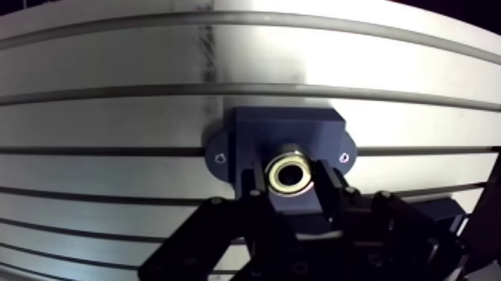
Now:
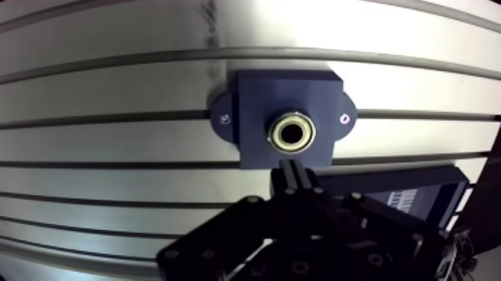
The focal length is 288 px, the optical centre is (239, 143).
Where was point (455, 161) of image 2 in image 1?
[452, 194]
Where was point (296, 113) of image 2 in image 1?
[296, 153]
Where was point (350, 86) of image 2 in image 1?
[352, 123]
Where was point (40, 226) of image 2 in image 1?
[27, 252]
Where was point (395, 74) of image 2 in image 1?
[397, 111]
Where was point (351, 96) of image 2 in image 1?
[352, 134]
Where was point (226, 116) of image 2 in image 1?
[221, 155]
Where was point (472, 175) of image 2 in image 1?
[468, 207]
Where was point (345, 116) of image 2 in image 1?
[345, 155]
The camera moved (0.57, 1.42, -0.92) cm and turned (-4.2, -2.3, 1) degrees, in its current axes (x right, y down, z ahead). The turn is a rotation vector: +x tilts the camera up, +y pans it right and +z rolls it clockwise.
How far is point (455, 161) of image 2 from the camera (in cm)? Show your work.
Same point in image 1: (452, 194)
Lens distortion: too large to triangulate
Depth by eye ≈ 26.0 cm
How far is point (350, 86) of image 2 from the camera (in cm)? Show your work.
Same point in image 1: (352, 123)
Lens distortion: too large to triangulate
Depth by eye ≈ 21.6 cm
